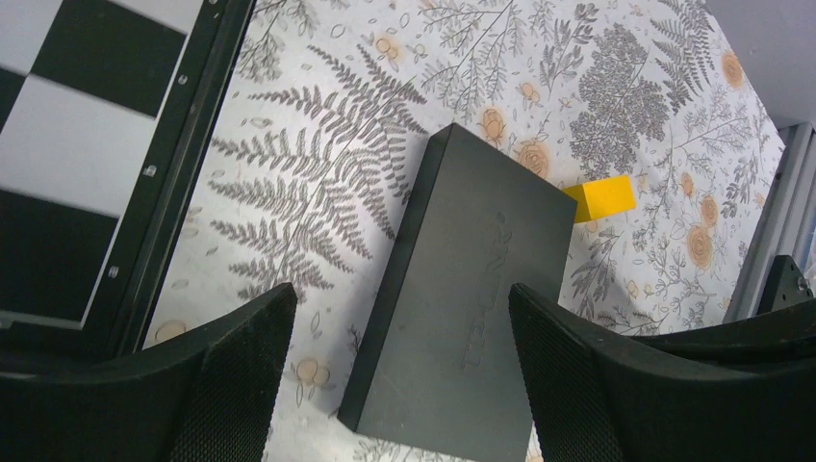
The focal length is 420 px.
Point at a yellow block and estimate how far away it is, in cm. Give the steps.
Pixel: (604, 196)
Edge pixels: (595, 181), (604, 215)
Apparent size = sqrt((604 - 595)^2 + (215 - 181)^2) = 35 px
Actual size: about 2.3 cm
Distance from the camera = focal length * actual size / apparent size = 420 * 2.3 / 35 = 27.6 cm
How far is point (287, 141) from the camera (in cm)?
20.1
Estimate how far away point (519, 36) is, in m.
0.29
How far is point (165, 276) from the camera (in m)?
0.17
